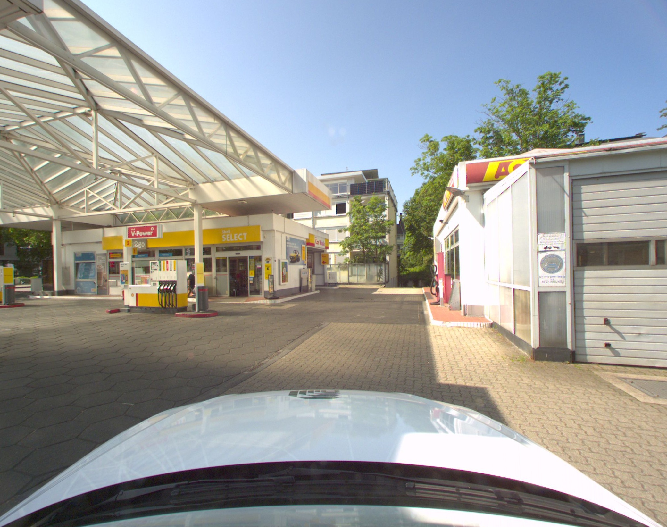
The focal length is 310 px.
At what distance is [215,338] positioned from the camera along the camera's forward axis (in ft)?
23.0

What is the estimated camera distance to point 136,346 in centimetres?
614

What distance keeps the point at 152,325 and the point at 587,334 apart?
9.94 metres

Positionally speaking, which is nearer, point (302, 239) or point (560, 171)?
point (560, 171)

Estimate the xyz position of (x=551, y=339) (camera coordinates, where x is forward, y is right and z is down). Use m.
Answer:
(5.52, 3.64, 1.28)

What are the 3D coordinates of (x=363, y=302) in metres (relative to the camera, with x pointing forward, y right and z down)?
(14.25, 1.27, 1.76)

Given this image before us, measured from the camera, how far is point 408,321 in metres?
9.17

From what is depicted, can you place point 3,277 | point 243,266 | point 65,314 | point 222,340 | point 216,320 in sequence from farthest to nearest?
point 243,266 → point 3,277 → point 65,314 → point 216,320 → point 222,340

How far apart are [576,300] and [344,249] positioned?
24914mm

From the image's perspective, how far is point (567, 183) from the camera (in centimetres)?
554

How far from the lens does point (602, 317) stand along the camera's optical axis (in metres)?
5.41

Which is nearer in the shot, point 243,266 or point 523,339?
point 523,339

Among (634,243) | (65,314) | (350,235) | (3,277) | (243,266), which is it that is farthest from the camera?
(350,235)

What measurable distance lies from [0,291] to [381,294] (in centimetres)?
1959

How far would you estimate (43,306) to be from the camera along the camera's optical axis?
505 inches

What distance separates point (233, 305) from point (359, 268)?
18.1 metres

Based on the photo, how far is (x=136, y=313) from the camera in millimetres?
10778

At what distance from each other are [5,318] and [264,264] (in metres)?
9.81

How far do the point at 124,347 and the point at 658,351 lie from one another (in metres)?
9.43

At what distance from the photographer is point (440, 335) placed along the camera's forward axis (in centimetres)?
727

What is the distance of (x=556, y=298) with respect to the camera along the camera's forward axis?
220 inches

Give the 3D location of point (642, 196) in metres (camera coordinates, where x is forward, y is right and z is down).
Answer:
(5.31, 4.80, -1.04)

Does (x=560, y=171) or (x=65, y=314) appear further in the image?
(x=65, y=314)
